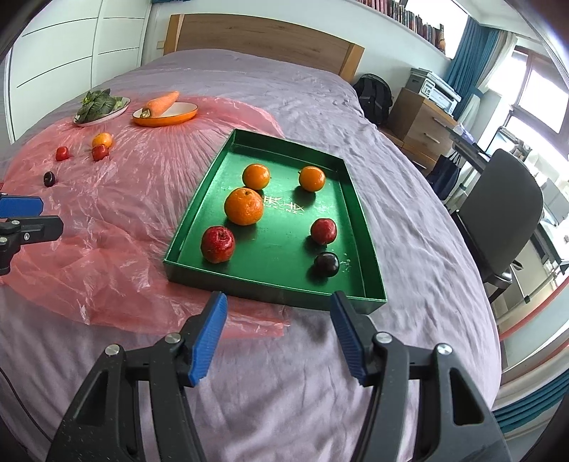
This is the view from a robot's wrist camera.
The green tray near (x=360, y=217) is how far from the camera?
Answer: 295 mm.
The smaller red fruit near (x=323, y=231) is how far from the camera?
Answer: 255 mm.
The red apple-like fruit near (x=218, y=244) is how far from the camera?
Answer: 200 mm.
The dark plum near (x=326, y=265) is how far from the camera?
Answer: 230 mm.
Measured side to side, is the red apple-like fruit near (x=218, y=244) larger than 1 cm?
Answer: Yes.
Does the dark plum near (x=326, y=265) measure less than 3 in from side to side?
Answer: Yes.
